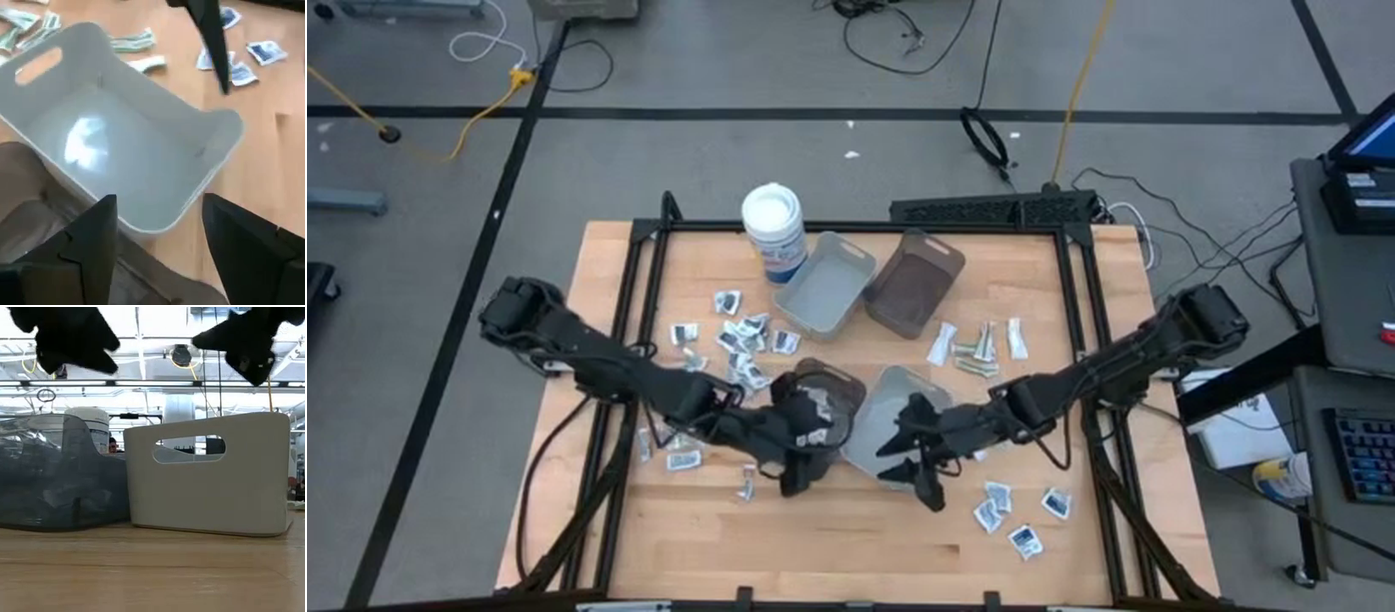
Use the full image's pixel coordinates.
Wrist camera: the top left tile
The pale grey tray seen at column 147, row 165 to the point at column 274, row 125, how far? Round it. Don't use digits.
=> Seventeen centimetres
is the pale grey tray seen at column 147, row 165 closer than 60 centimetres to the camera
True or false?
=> True
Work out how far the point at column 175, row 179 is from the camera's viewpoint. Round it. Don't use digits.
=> Twenty-eight centimetres
